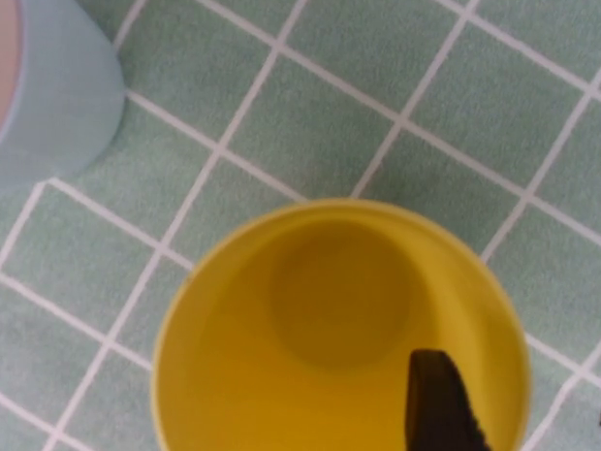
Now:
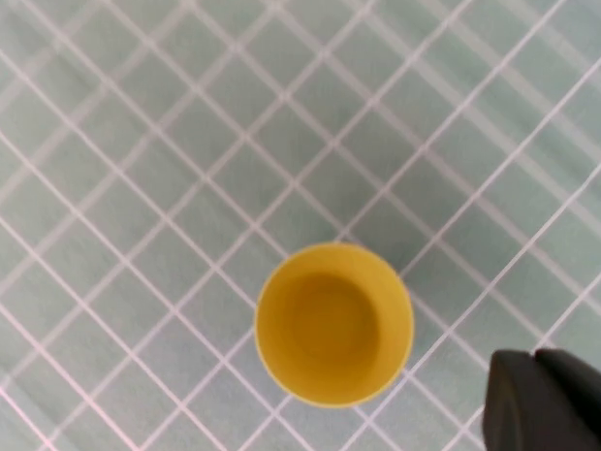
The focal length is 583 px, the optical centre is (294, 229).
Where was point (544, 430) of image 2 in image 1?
on the gripper
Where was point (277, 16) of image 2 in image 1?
out of view
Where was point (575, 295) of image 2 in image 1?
out of view
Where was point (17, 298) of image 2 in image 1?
out of view
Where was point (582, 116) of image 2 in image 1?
out of view
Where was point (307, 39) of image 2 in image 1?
out of view
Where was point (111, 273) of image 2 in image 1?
out of view
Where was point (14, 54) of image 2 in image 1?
out of view
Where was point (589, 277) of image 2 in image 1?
out of view
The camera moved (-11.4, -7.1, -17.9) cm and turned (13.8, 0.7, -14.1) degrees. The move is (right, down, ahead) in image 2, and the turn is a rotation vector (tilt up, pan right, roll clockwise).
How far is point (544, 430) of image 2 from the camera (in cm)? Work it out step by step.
Match in image 1: it moves with the camera, so can't triangulate
Depth by eye ≈ 8.2 cm
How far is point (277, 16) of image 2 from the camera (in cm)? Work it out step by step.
Match in image 1: out of view, so can't triangulate
Depth by eye ≈ 42.2 cm
